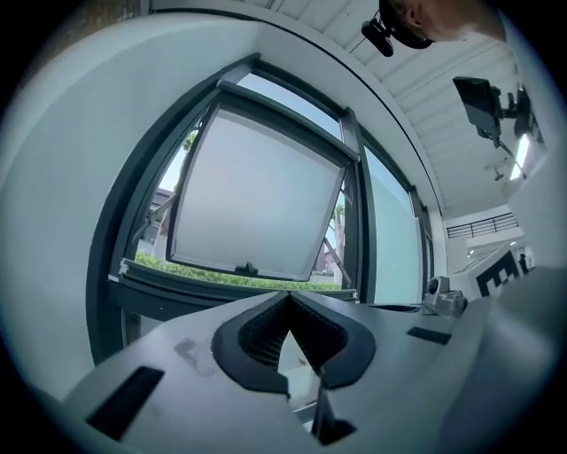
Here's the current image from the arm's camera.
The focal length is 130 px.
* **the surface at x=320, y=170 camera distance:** 752 mm
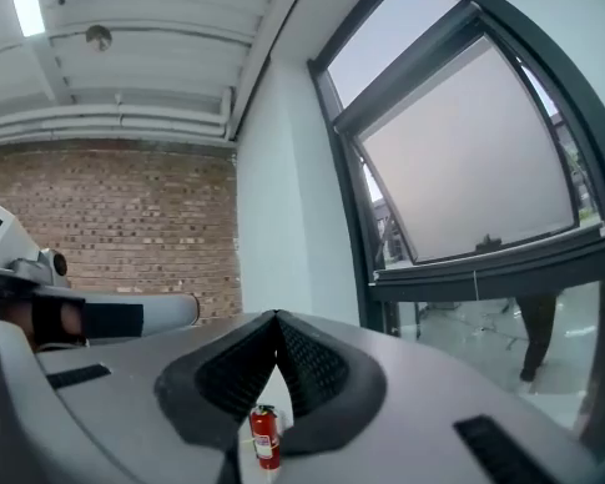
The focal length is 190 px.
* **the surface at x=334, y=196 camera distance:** 871 mm
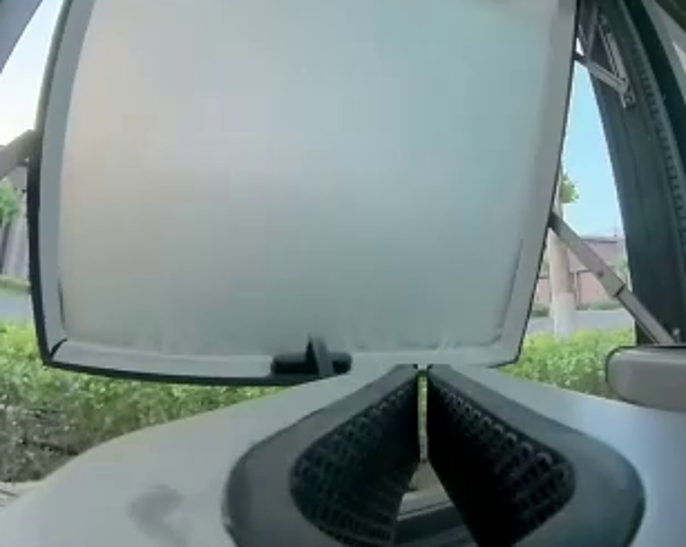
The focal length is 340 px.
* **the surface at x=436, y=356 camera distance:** 591 mm
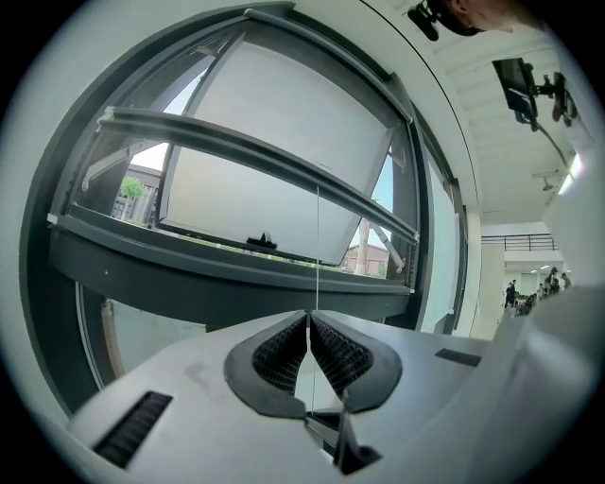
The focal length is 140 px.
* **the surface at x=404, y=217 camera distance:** 476 mm
